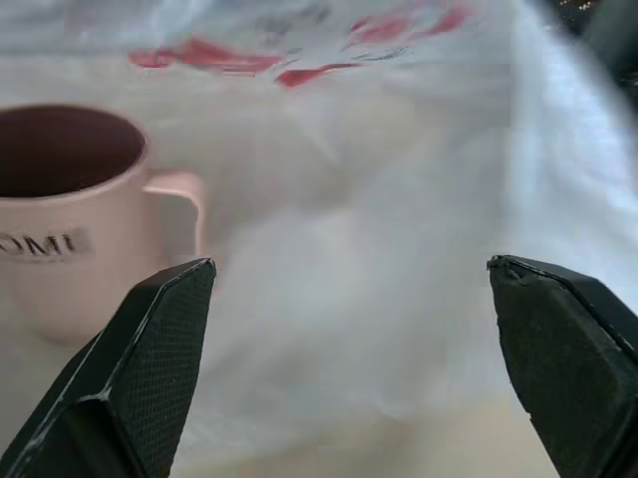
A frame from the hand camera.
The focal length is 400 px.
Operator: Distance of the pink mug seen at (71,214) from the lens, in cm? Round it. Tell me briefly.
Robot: Approximately 15 cm.
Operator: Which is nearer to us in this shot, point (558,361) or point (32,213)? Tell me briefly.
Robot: Point (558,361) is closer to the camera.
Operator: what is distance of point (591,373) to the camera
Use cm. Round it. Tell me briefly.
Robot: It's 6 cm away.
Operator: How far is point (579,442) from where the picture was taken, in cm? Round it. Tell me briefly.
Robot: Its depth is about 7 cm.
